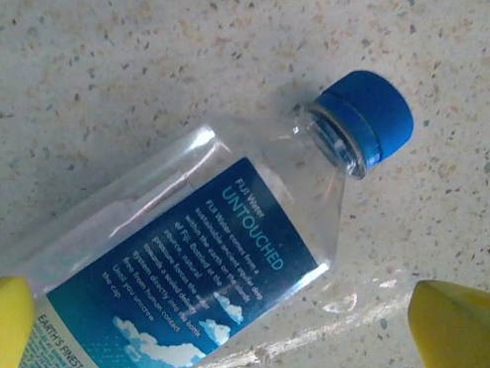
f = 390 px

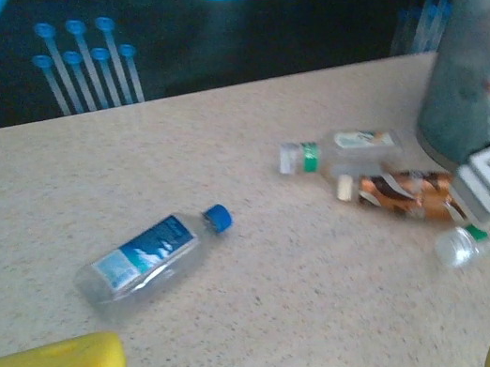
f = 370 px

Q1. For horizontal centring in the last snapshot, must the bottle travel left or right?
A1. right

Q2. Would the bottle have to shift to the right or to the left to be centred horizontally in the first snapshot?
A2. right

